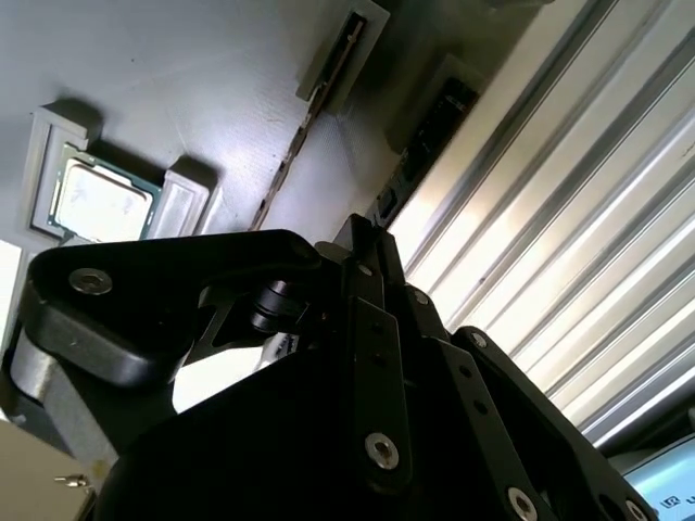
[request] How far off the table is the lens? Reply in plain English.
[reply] It's 0.168 metres up.
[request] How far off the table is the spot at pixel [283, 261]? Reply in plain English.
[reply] Its height is 0.079 metres.
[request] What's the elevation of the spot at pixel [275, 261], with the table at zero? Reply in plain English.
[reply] It's 0.080 metres up.
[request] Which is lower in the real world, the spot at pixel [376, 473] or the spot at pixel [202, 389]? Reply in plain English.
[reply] The spot at pixel [202, 389] is lower.
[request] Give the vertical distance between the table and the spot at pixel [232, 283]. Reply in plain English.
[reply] It's 0.090 metres up.
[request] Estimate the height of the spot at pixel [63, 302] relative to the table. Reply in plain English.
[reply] Its height is 0.113 metres.
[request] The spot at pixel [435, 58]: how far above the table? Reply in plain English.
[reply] It's 0.000 metres up.
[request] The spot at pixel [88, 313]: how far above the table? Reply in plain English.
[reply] Its height is 0.114 metres.
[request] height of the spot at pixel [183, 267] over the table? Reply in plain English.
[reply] It's 0.094 metres up.
